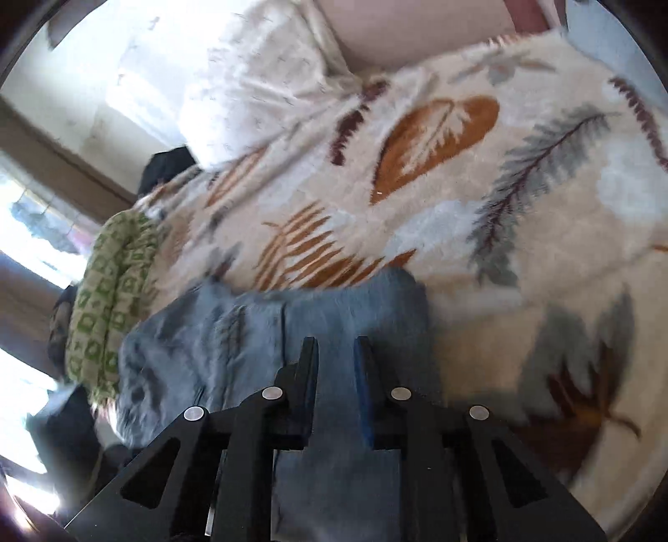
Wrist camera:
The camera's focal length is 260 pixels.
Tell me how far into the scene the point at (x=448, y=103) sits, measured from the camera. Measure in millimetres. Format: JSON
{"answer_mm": 207}
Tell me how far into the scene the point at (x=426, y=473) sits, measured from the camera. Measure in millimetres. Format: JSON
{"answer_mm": 42}
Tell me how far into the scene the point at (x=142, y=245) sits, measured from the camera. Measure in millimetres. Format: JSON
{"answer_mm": 503}
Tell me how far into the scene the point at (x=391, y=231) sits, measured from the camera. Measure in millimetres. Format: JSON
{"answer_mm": 185}
